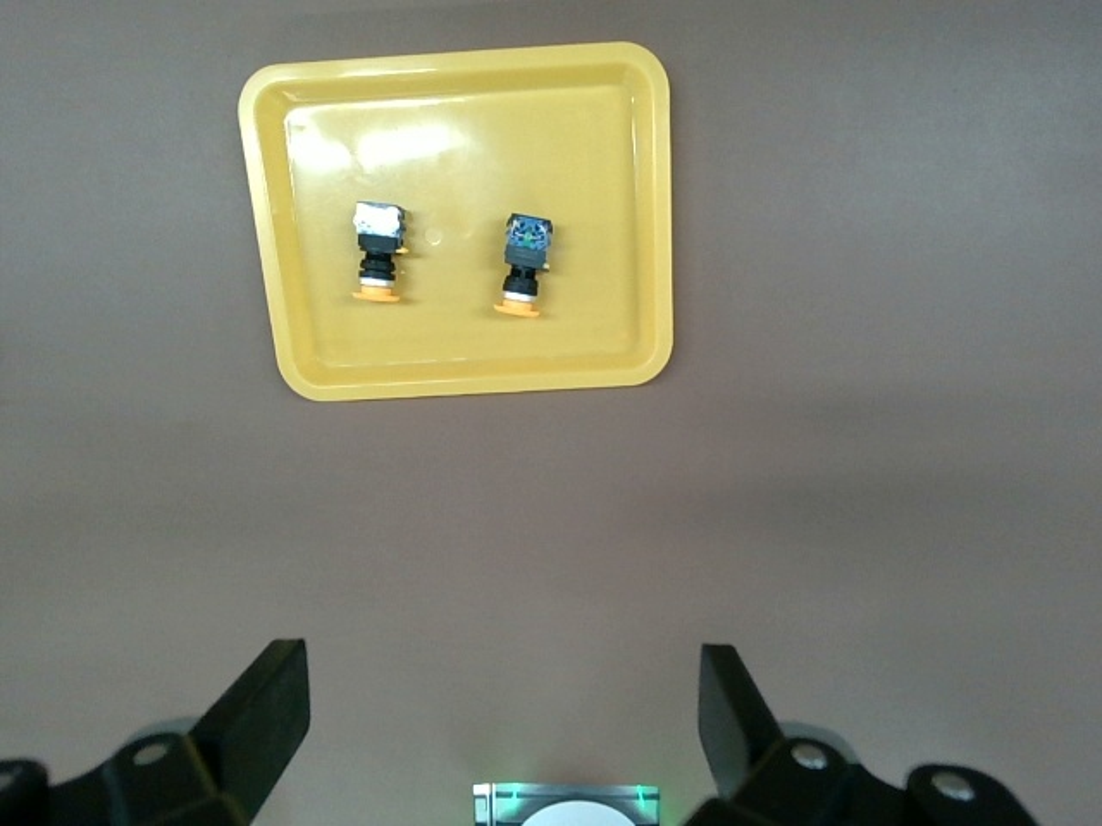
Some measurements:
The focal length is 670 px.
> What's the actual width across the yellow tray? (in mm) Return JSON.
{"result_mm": 337}
